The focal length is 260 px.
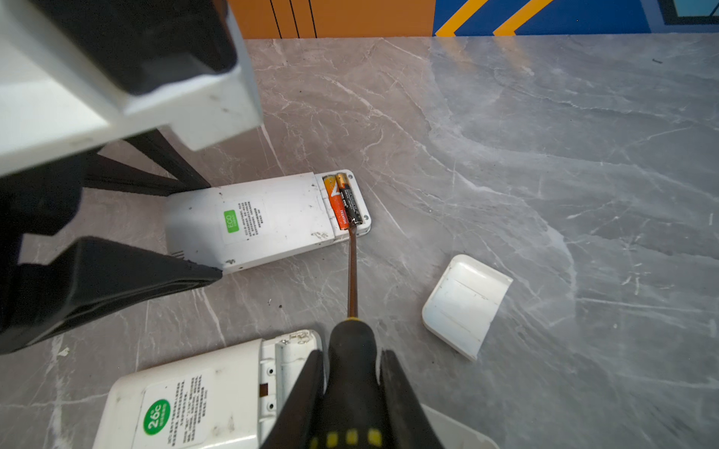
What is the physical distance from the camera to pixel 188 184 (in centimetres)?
15.7

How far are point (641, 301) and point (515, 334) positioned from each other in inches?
3.16

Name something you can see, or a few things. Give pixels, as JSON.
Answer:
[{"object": "screwdriver", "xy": [352, 272]}]

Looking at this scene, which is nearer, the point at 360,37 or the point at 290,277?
the point at 290,277

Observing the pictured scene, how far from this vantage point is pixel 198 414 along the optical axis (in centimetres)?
13.7

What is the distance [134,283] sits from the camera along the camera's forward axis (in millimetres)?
95

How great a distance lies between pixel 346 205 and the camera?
0.19m

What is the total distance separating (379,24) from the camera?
412mm

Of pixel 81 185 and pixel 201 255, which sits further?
pixel 201 255

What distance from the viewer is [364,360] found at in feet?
0.26

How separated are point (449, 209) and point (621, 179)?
14.1 centimetres

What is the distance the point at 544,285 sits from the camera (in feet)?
0.57

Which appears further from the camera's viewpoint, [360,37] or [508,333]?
[360,37]

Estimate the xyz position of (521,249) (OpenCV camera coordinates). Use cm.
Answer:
(11.8, 1.7, 19.1)

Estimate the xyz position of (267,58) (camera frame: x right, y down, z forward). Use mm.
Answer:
(-159, -268, 426)

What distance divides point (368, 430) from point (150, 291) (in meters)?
0.11

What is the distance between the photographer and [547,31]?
1.194 feet

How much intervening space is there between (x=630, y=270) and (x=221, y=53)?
250 millimetres
